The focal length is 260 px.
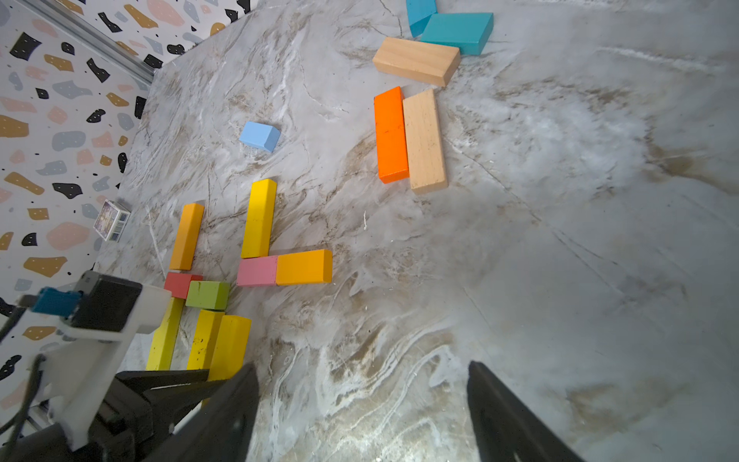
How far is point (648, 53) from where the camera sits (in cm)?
18.1

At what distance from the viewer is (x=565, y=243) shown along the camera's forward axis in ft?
0.577

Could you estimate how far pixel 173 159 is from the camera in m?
0.477

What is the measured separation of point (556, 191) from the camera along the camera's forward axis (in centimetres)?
18.6

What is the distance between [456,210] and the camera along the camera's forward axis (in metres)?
0.215

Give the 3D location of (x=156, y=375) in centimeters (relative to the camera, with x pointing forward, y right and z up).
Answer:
(21.1, -16.9, -11.1)

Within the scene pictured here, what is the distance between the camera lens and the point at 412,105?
24.4 cm

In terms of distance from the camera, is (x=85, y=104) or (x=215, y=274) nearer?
(x=215, y=274)

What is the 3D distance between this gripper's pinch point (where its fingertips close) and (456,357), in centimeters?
12.1

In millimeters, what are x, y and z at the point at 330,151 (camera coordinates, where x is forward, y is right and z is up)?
(298, -38, 84)

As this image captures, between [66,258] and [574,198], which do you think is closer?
[574,198]

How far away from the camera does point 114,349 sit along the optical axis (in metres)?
0.170

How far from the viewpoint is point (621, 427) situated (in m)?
0.144

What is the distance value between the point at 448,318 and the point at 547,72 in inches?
7.90

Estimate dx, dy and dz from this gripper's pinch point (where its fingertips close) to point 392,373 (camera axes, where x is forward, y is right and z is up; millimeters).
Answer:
(112, 22, -56)

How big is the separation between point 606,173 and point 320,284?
0.787ft

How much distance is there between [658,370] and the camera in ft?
0.468

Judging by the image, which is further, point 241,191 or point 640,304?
point 241,191

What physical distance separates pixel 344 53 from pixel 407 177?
19.4 cm

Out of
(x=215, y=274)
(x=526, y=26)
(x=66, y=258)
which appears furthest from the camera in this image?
(x=66, y=258)

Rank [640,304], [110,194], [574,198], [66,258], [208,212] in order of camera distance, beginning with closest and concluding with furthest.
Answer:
[640,304] → [574,198] → [208,212] → [66,258] → [110,194]

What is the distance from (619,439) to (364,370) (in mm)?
159

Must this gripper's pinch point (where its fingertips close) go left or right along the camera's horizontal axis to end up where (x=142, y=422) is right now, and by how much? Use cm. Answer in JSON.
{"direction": "left", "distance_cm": 14.3}

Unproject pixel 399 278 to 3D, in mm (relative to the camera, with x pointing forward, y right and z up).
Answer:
(223, 31, -39)

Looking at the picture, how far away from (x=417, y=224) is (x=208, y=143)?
0.390 metres

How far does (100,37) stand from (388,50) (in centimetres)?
73.5

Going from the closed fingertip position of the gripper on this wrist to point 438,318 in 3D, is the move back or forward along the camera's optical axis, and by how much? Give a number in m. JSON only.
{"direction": "forward", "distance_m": 0.106}
